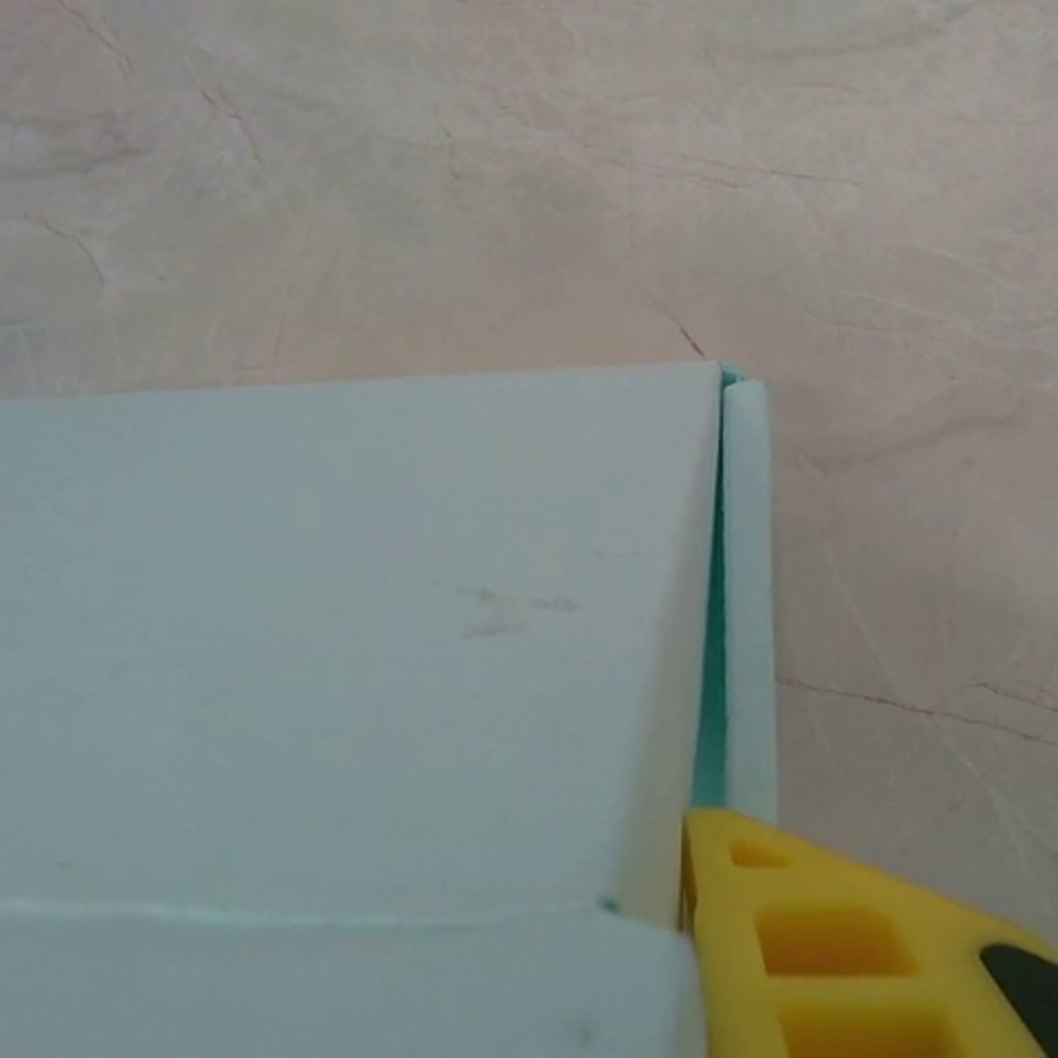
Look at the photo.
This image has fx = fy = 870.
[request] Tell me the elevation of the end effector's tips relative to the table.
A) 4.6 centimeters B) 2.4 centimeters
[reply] A
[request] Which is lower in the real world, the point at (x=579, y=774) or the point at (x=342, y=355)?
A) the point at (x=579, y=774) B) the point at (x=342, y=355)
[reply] B
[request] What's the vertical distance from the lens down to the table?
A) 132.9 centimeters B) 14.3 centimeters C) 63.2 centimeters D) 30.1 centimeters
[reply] B
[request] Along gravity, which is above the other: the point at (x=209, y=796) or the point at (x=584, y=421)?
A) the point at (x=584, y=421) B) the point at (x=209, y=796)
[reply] B
